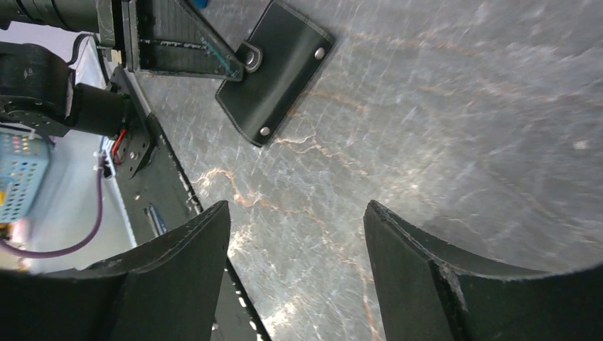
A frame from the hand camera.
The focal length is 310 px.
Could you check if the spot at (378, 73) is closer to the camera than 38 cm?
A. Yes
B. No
A
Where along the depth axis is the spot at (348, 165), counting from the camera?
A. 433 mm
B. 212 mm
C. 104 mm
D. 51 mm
B
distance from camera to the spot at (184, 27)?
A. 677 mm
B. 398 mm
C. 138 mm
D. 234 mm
D
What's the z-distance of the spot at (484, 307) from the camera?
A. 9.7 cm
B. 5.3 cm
B
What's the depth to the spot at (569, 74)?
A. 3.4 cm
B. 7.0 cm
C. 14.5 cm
C
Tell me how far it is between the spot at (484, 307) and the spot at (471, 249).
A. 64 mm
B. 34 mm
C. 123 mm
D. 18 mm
C
